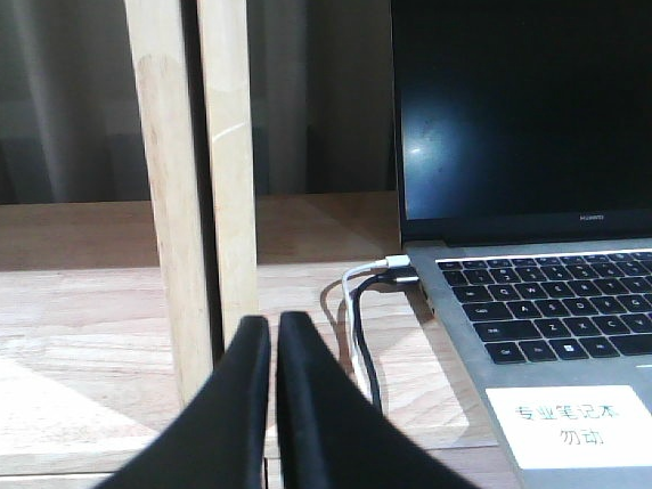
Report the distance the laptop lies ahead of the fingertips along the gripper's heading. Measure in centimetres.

35.4 centimeters

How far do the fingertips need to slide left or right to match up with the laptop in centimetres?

right: 20.1 centimeters

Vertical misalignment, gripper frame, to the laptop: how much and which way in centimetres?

up: 1.6 centimeters

